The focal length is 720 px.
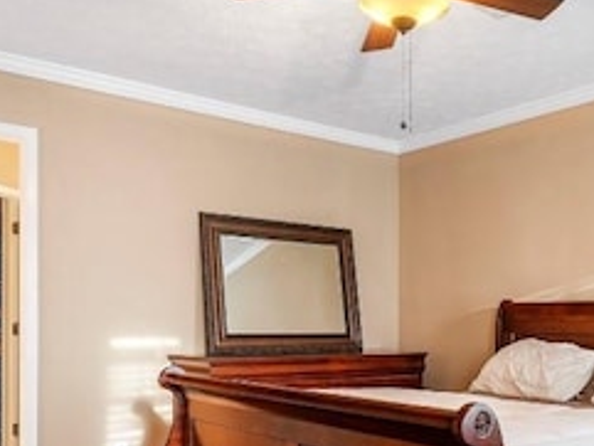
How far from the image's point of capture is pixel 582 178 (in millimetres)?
4046

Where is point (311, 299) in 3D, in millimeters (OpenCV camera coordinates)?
(111, 527, 4774)

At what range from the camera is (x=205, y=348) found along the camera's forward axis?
4301 mm

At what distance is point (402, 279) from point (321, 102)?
150 cm

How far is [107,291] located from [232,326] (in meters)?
0.80

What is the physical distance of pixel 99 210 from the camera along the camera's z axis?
161 inches

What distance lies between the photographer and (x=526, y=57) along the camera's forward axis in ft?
12.1

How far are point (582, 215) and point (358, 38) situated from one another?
1629 millimetres

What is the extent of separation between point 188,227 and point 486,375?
1949mm

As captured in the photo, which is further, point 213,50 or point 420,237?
point 420,237

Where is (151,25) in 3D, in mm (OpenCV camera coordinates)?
(-639, -858, 3460)

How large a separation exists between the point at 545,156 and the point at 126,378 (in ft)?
9.07

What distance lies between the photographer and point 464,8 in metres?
3.20

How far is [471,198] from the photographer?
4740 mm

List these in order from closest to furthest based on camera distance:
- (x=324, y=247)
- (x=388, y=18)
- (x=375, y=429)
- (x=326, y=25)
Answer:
(x=375, y=429) → (x=388, y=18) → (x=326, y=25) → (x=324, y=247)

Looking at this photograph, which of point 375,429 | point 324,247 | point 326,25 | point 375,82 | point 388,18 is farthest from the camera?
point 324,247

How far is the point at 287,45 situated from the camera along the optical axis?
362cm

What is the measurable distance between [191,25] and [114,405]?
2025 millimetres

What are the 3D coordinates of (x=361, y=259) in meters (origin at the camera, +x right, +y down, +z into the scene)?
(0.47, 0.28, 5.10)

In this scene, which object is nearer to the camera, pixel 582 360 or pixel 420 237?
pixel 582 360

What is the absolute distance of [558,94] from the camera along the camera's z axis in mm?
4189

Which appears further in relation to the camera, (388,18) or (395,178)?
(395,178)

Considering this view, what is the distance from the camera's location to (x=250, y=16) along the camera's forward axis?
3.31 metres
